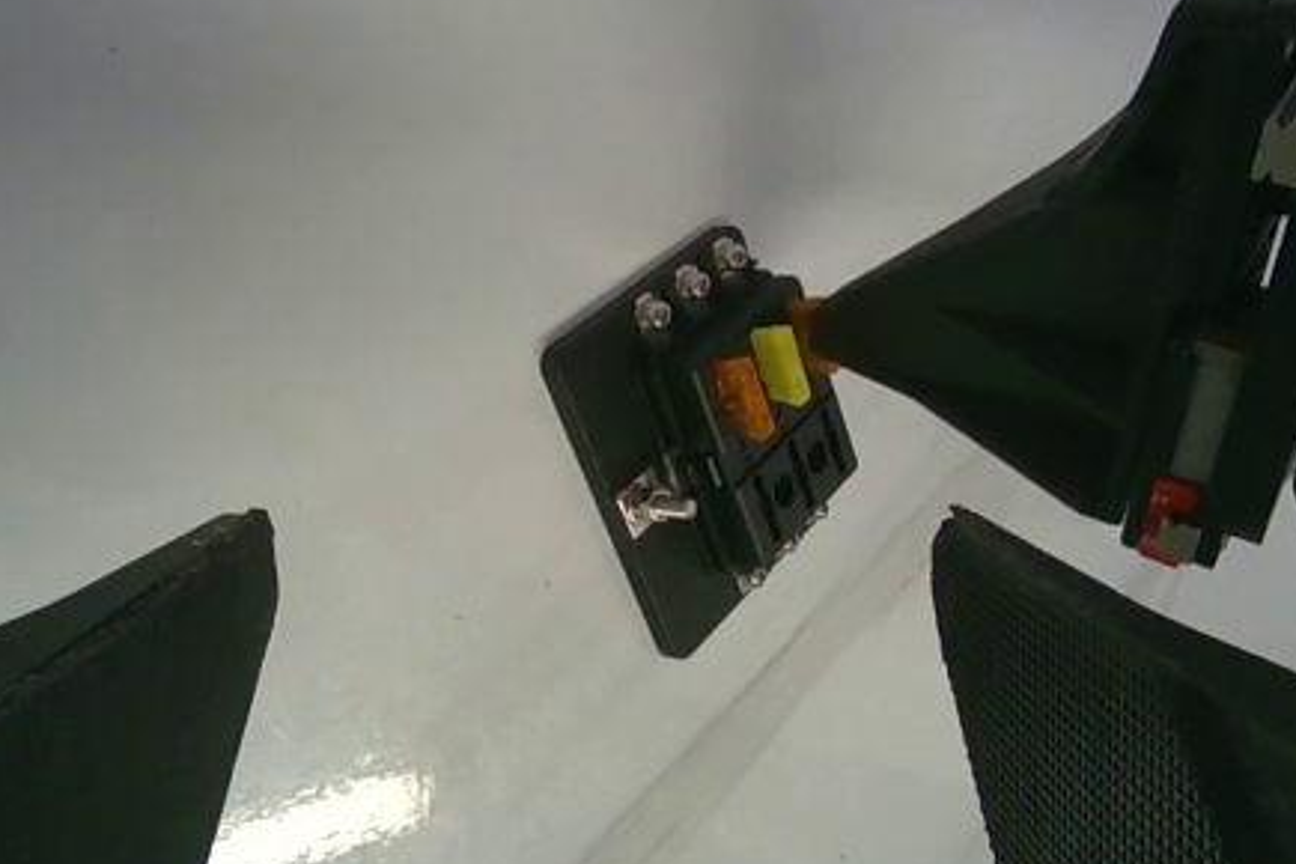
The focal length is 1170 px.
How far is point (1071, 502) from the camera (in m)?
0.233
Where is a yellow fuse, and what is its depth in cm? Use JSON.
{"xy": [776, 350], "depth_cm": 26.7}
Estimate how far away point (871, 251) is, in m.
0.338
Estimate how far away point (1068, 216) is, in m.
0.208
